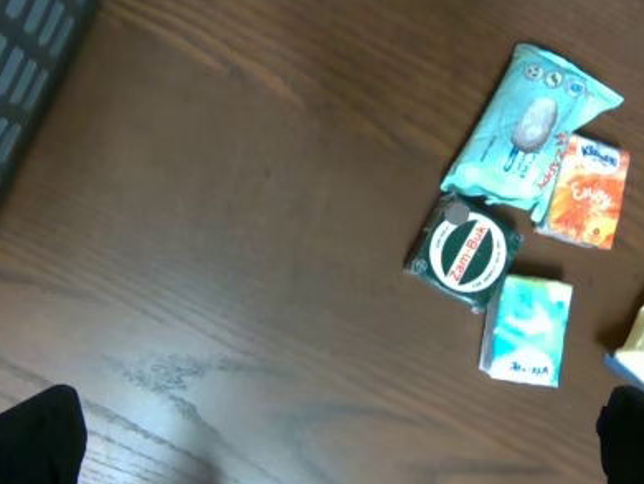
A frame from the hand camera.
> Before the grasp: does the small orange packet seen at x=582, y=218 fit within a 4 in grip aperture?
Yes
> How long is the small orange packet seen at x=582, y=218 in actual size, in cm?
My estimate is 7.2 cm.
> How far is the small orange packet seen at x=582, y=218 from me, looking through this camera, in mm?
Somewhere near 380 mm.
